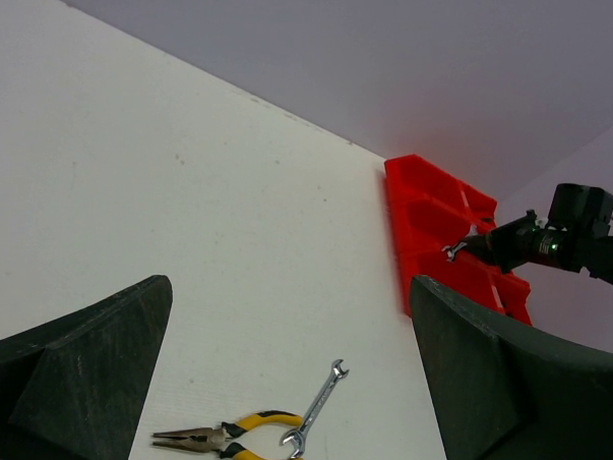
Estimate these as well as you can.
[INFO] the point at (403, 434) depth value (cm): 53.7
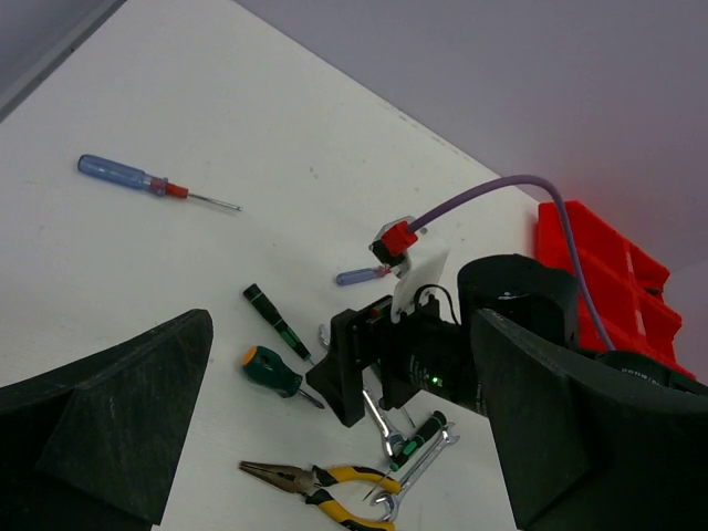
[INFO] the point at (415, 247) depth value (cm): 32.2
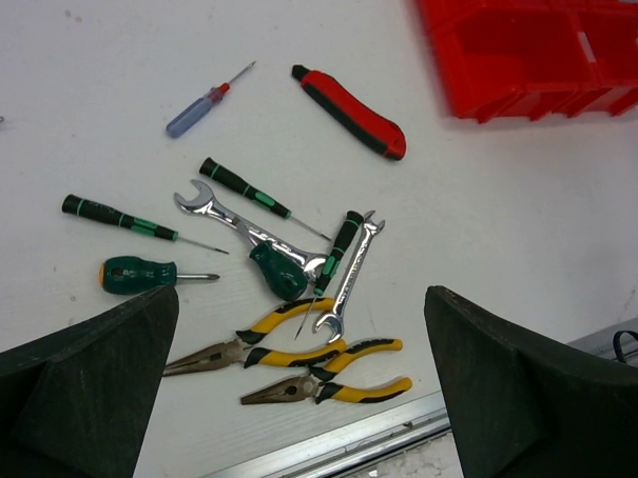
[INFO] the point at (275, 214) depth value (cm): 41.8
